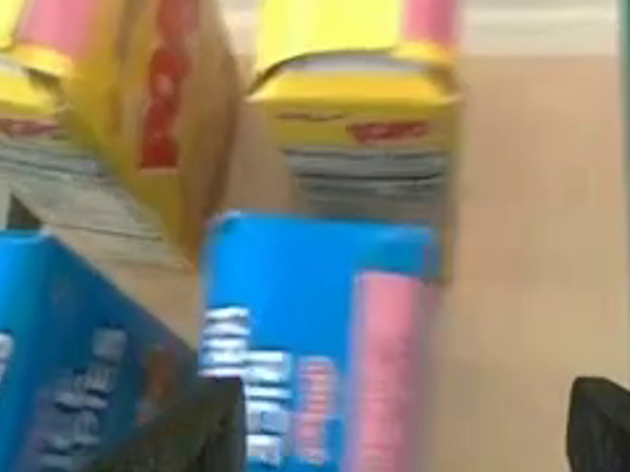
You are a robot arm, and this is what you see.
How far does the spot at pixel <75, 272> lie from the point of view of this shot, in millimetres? 173 millimetres
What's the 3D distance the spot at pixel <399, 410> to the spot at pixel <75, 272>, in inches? 2.9 inches
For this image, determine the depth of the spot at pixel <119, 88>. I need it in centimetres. 19.3 centimetres
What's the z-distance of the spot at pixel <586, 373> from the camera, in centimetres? 25.7 centimetres
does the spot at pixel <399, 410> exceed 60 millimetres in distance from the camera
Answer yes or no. yes
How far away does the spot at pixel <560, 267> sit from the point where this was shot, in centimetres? 26.9 centimetres
